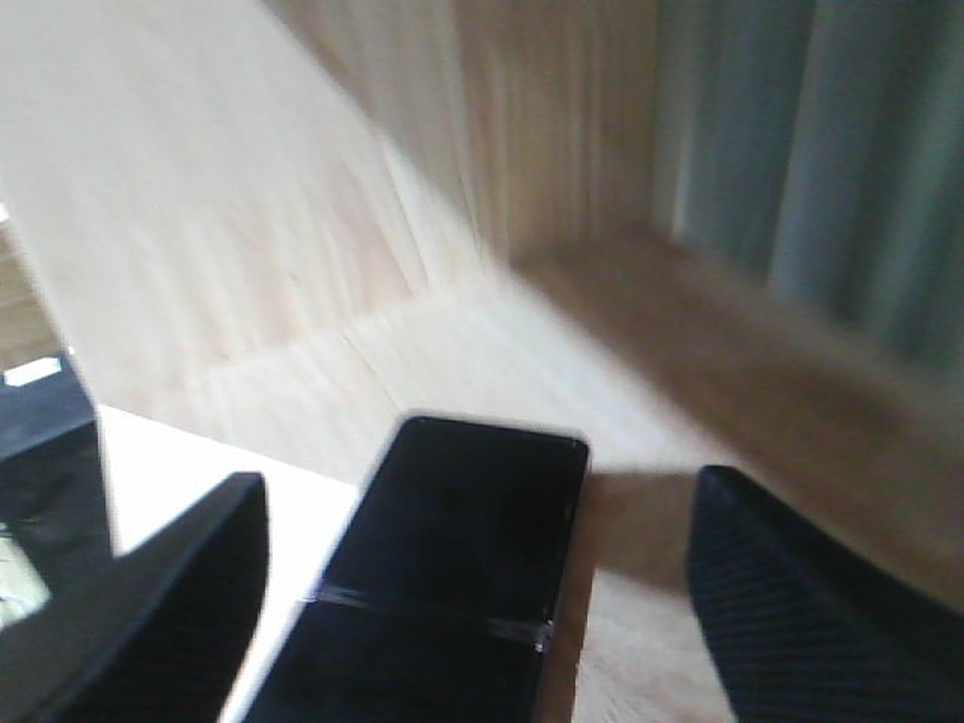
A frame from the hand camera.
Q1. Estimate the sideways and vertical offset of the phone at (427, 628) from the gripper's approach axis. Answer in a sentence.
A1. Aligning the claw with the phone at (427, 628) in the gripper frame takes 1.6 cm left and 9.5 cm down.

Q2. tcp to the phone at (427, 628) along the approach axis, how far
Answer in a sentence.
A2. Ignoring sideways offset, the phone at (427, 628) is ahead of the fingertips along the gripper's axis by 8.0 cm.

